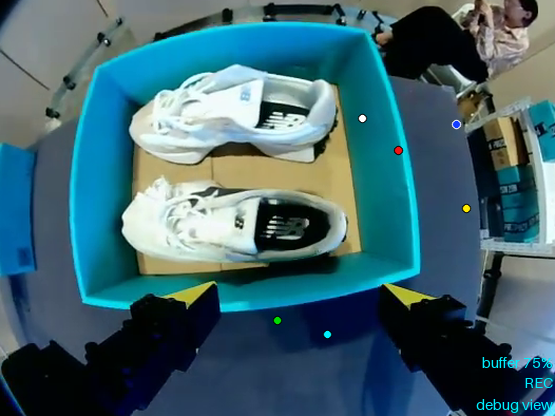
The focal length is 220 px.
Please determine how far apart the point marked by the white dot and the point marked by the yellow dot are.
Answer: about 312 mm
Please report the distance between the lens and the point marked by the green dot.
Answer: about 309 mm
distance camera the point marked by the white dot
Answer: about 263 mm
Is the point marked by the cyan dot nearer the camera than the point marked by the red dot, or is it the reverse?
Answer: the point marked by the red dot
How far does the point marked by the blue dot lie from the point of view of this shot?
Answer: about 349 mm
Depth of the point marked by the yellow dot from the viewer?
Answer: about 336 mm
